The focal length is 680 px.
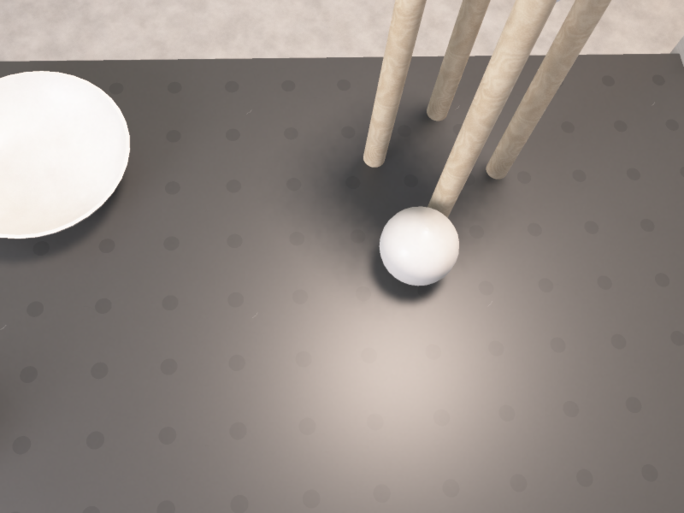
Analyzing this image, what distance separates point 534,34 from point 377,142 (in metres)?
0.232

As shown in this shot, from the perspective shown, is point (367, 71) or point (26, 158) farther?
point (367, 71)

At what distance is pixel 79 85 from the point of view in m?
0.609

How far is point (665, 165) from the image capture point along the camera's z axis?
26.23 inches

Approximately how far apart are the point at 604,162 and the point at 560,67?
0.200m

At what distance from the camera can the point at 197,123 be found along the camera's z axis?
0.644 m

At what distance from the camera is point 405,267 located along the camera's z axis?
1.807 ft

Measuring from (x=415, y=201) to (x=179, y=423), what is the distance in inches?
11.17

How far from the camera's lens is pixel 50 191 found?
601 mm

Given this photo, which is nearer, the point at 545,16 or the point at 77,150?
the point at 545,16

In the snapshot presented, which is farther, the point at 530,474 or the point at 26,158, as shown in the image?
the point at 26,158

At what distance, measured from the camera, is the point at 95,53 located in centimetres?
143.5

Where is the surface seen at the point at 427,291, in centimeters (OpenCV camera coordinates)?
(7.5, 3.1, 59.6)

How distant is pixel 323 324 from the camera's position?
57.7 cm

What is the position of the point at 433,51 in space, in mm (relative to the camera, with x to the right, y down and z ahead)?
(201, -452, 1506)

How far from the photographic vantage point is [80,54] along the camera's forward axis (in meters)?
1.432

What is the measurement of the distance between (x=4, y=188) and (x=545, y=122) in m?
0.508
